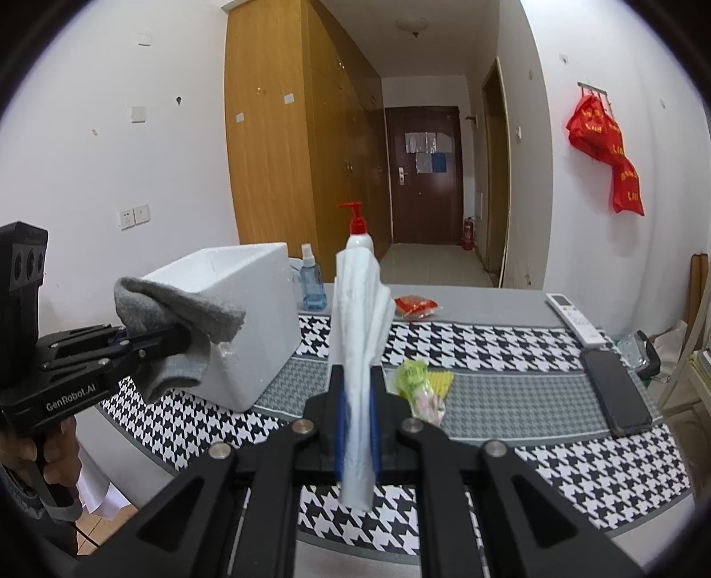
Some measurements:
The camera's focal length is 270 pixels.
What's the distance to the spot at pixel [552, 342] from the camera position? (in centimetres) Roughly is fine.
36 centimetres
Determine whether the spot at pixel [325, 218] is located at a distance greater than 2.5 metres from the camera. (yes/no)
no
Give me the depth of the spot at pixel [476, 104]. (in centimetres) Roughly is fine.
240 centimetres
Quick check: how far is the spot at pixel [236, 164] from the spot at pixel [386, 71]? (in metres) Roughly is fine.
2.82 metres
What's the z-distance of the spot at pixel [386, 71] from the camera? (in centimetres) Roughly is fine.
269 centimetres
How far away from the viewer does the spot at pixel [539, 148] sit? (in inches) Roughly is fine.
41 inches
